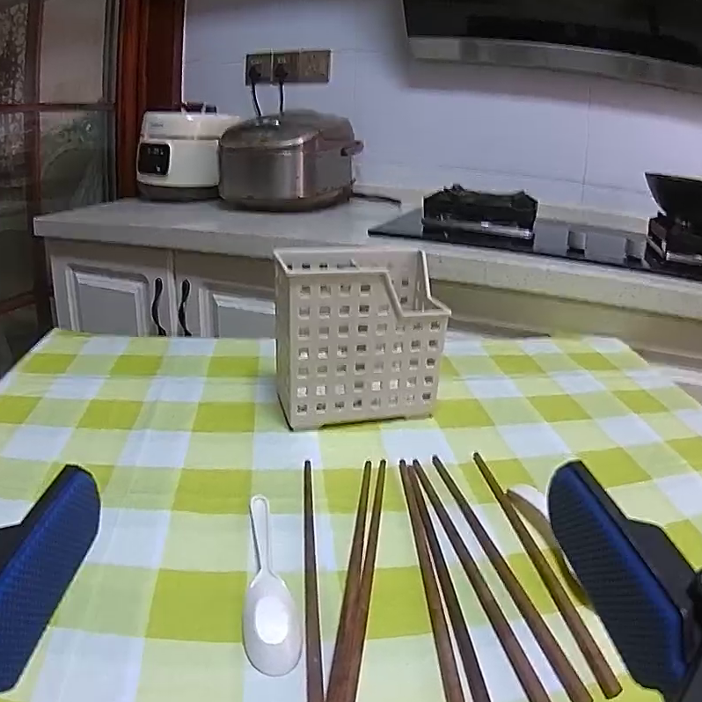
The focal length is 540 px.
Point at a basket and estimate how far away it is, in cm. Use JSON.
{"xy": [362, 328], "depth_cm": 46.2}
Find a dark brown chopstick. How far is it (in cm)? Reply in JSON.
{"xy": [509, 502], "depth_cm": 38.1}
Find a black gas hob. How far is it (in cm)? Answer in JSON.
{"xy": [578, 237], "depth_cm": 79.5}
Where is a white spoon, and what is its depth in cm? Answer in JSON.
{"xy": [270, 614], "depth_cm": 26.0}
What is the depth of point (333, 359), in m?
0.46
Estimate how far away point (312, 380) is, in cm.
46.4
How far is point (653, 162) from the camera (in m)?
1.10
